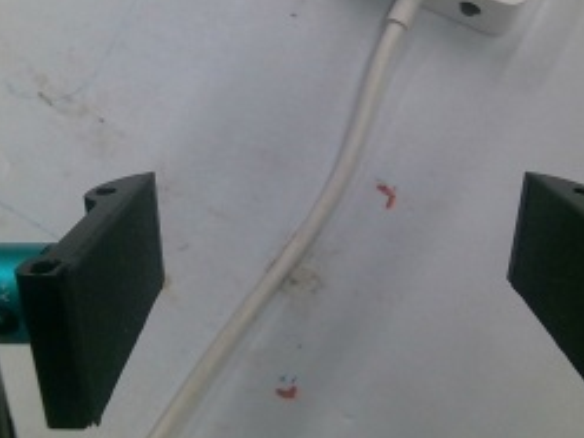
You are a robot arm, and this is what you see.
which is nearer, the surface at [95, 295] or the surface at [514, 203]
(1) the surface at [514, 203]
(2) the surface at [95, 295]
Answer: 2
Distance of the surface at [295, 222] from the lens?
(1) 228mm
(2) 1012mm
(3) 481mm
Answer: 1
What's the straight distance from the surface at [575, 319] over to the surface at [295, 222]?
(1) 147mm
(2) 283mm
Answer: 1
